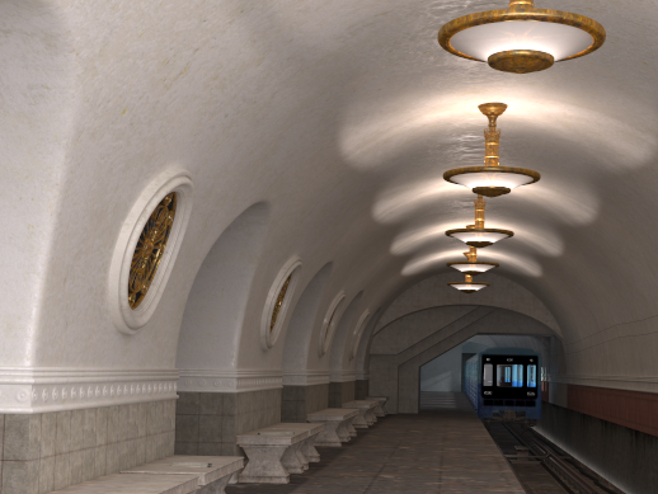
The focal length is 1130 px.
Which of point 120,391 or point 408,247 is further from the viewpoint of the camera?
point 408,247

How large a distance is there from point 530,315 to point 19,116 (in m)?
25.4

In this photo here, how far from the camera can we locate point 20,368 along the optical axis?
6.36 m

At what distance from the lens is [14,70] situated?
5790 millimetres

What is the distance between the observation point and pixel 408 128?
12131 millimetres

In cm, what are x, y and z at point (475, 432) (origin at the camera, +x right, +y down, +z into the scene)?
(303, 383, 2302)

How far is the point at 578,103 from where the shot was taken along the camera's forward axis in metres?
11.0

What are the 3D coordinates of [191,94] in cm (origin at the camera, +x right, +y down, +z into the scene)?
(-88, -97, 734)

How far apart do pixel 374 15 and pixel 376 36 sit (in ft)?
1.56

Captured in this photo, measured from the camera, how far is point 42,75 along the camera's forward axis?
228 inches

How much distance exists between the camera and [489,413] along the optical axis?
1478 inches

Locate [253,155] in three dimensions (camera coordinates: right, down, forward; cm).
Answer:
(-62, -76, 949)

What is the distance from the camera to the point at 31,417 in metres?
6.35

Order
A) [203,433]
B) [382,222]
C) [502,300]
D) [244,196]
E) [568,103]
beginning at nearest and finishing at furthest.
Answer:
[244,196] → [568,103] → [203,433] → [382,222] → [502,300]

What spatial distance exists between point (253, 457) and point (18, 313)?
629 centimetres

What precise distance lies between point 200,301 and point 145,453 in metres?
3.80

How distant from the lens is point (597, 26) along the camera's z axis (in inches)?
255

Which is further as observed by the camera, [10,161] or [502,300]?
[502,300]

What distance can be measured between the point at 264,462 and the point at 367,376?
1936cm

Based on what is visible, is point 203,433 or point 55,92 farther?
point 203,433

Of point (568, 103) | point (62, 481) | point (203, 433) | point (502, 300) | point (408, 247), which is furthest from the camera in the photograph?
point (502, 300)

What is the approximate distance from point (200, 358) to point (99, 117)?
20.8 ft

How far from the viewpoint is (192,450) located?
12.3m
